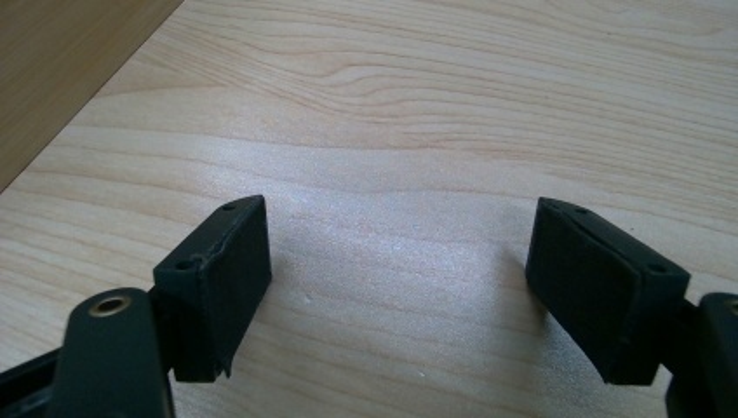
The distance from the camera to point (343, 134) is 13 cm.
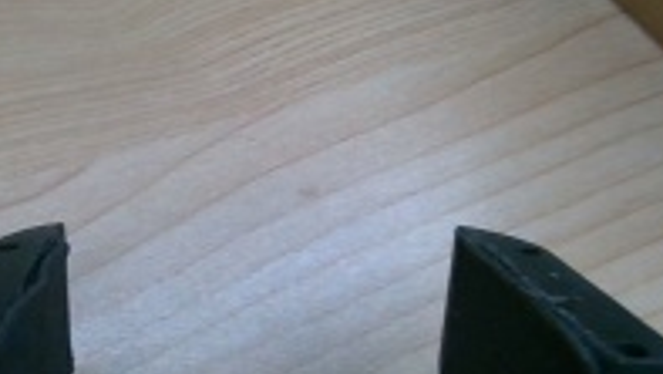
The distance from the camera to point (95, 75) is 14 cm.
